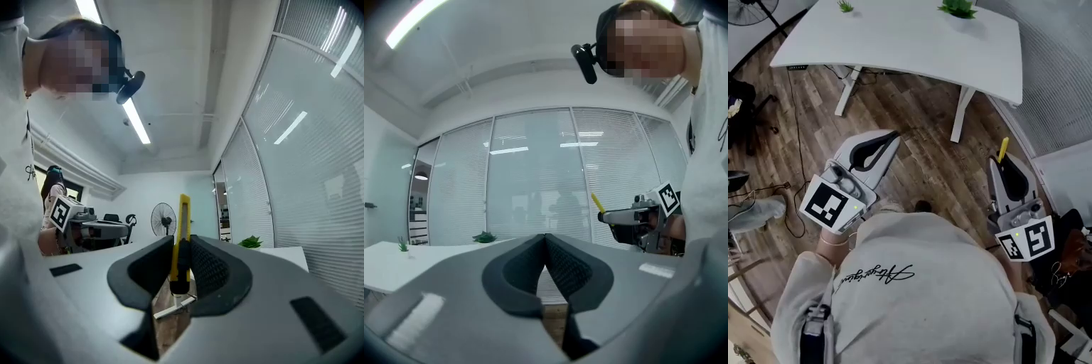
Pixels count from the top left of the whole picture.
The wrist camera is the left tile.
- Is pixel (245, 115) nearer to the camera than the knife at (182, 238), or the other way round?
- The knife at (182, 238) sits closer.
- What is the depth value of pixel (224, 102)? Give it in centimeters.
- Looks like 177 cm.
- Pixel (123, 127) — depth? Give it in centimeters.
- The depth is 258 cm.
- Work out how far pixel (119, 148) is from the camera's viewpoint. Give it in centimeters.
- Depth: 332 cm.
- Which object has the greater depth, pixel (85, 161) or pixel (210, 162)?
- Farther: pixel (210, 162)
